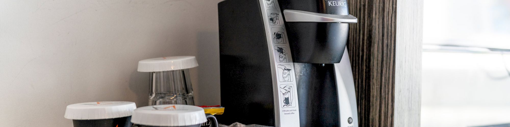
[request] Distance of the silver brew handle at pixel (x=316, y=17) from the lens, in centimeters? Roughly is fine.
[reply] About 58 cm
